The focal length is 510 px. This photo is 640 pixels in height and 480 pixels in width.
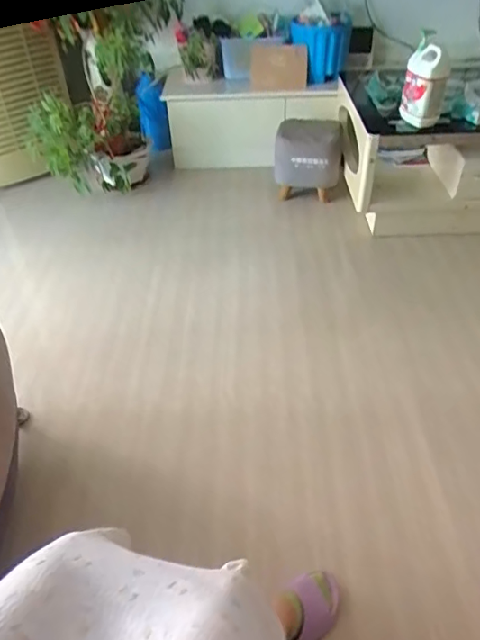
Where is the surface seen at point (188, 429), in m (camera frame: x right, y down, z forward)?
(-0.135, 0.290, 1.344)

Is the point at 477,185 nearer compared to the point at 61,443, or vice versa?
the point at 61,443

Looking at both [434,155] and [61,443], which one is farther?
[434,155]

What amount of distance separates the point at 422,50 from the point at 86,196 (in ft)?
4.221

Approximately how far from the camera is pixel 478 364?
1539 millimetres

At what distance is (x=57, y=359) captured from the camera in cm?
149.7

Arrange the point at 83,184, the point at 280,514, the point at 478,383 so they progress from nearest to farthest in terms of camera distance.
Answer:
the point at 280,514
the point at 478,383
the point at 83,184

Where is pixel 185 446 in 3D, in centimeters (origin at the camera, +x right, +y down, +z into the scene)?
(-14.2, 32.9, 131.6)

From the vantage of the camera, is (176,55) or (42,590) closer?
(42,590)

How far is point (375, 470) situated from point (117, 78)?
177.9 centimetres

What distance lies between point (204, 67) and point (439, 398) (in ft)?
5.047

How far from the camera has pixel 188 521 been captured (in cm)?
121.8

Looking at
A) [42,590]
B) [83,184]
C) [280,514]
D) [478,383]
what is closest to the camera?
[42,590]

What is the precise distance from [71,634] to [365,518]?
31.81 inches

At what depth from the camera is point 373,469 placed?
48.51 inches

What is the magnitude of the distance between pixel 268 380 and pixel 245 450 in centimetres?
21.1

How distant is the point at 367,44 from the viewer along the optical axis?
2.258 meters

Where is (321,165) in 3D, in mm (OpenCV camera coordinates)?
(311, -585, 1966)

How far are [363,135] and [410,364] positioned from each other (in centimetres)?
74.5

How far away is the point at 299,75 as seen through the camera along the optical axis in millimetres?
2089

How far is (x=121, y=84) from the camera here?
2.114 meters

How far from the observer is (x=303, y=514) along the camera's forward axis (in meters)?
1.185

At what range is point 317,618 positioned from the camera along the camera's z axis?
36.07 inches
